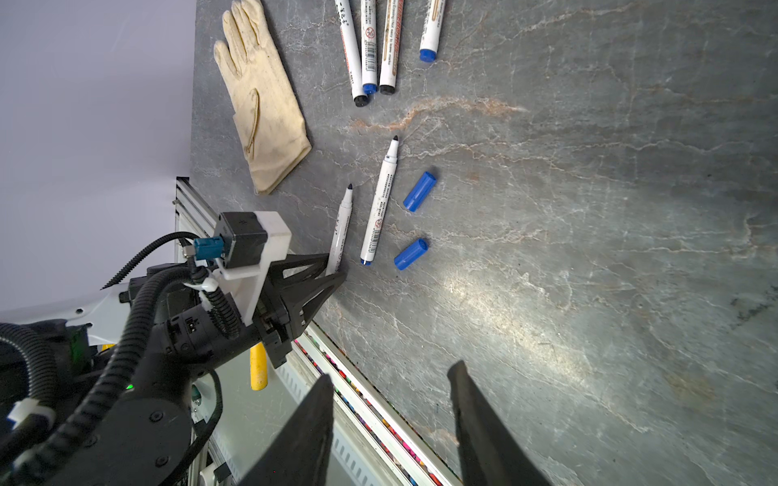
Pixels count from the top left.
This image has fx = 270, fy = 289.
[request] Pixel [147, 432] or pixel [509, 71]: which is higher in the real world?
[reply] pixel [147, 432]
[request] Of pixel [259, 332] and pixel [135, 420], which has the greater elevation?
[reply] pixel [135, 420]
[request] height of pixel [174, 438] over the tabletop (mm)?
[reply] approx. 178 mm
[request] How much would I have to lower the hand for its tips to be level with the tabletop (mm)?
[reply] approx. 149 mm
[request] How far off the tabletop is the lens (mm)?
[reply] approx. 218 mm
